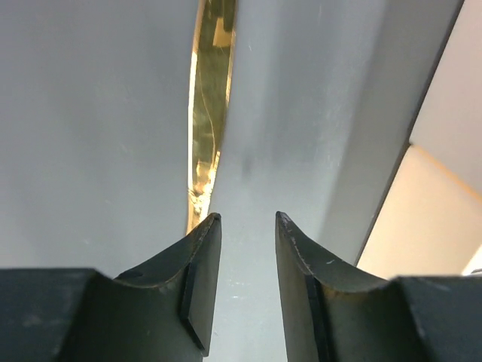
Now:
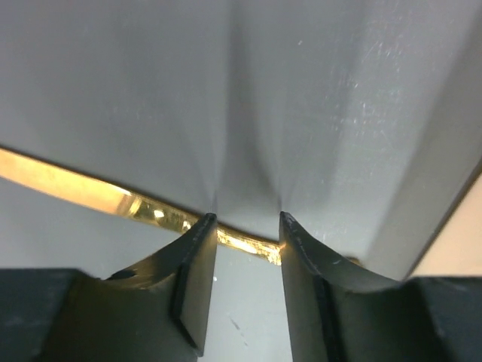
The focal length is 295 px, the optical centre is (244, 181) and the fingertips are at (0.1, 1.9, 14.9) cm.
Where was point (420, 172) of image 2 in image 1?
[355, 157]
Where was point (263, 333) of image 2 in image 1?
[229, 322]
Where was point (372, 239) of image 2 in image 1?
[323, 221]
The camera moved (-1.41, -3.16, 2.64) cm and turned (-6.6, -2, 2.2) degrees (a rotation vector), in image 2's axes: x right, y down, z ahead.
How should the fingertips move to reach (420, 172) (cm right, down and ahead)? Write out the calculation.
In image 1: (355, 157)
Lens distortion: small
Corrected for the turn = (355, 157) rotated by (6.6, 2, -2.2) degrees = (367, 117)
Shift in y = 117 - 172 = -55 px
Pixels from centre = 117 - 181 = -64 px
Depth = (focal length * move down - pixels from centre * move ahead) / shift = (295 * (-3.16) - (-64) * 2.64) / (-55) = (-932.2 - (-168.96)) / (-55) = -763.24 / (-55) = 13.9 cm
Right of the camera = (x - centre x) * depth / focal length = (420 - 244) * 13.9 / 295 = 8.3 cm
Down from the camera = (y - centre y) * depth / focal length = (172 - 181) * 13.9 / 295 = -0.4 cm
From the fingertips = (right, down, depth) - fingertips = (8.3, -0.4, 13.9) - (0.1, 1.9, 14.9) = (8.2, -2.3, -1.0) cm
Is that point where the fingertips would close? no
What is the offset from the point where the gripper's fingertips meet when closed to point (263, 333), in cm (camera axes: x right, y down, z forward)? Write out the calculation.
In image 1: (229, 322)
Lens distortion: small
Corrected for the turn = (229, 322) rotated by (6.6, 2, -2.2) degrees = (244, 282)
Shift in y = 282 - 333 = -51 px
Pixels from centre = 282 - 181 = 101 px
Depth = (focal length * move down - pixels from centre * move ahead) / shift = (295 * (-3.16) - 101 * 2.64) / (-51) = (-932.2 - 266.64) / (-51) = -1198.84 / (-51) = 23.5 cm
Right of the camera = (x - centre x) * depth / focal length = (263 - 244) * 23.5 / 295 = 1.5 cm
Down from the camera = (y - centre y) * depth / focal length = (333 - 181) * 23.5 / 295 = 12.1 cm
From the fingertips = (right, down, depth) - fingertips = (1.5, 12.1, 23.5) - (0.1, 1.9, 14.9) = (1.4, 10.2, 8.6) cm
Is that point where the fingertips would close? no
